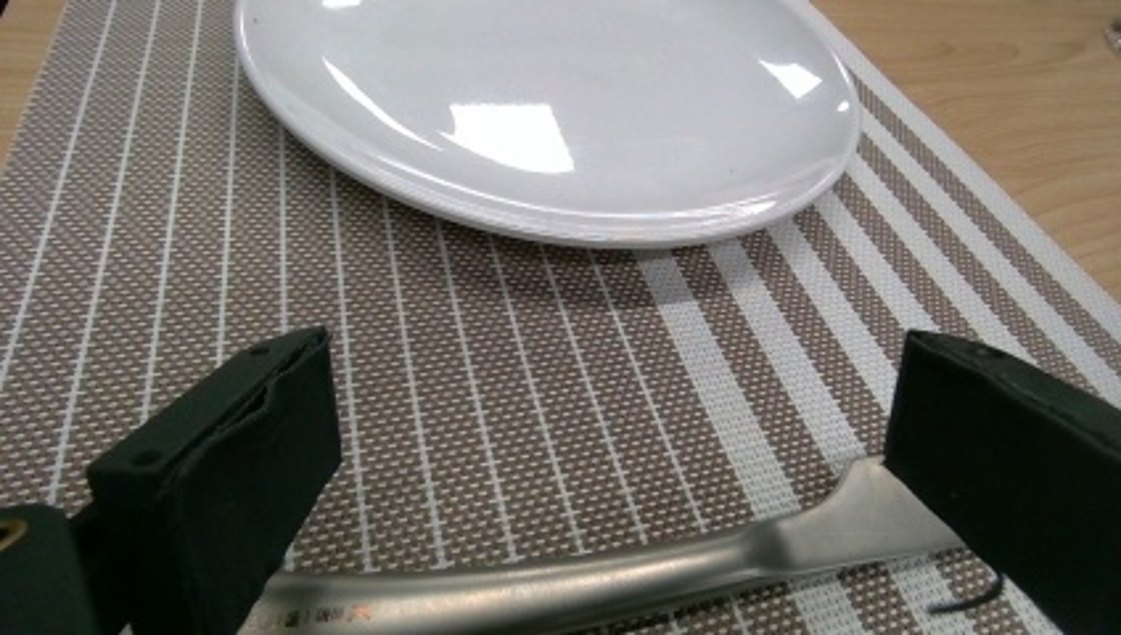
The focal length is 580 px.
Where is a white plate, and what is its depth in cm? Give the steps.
Pixel: (575, 123)
Edge pixels: (284, 124), (857, 124)
Apparent span = 857 - 284 = 573 px
Real span ≈ 16.8 cm
Depth = focal length · real span / apparent span = 580 · 16.8 / 573 = 17.0 cm
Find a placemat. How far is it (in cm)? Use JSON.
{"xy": [601, 400], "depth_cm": 12.9}
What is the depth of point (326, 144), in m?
0.136
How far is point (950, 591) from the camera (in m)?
0.115
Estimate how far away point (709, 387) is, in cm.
13.6
